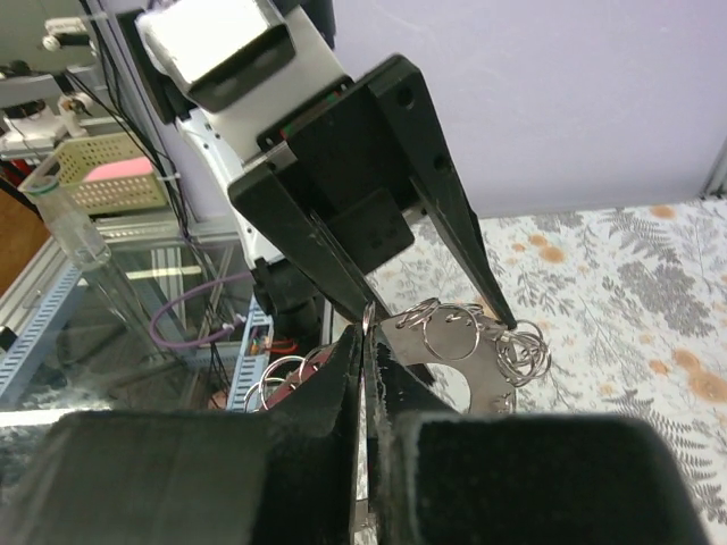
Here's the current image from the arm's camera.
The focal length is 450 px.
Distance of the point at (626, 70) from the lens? Around 69.9 cm.
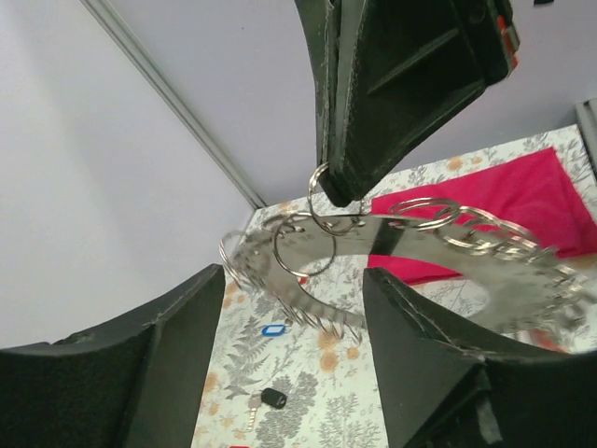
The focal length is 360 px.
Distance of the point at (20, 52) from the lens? Around 60.6 cm.
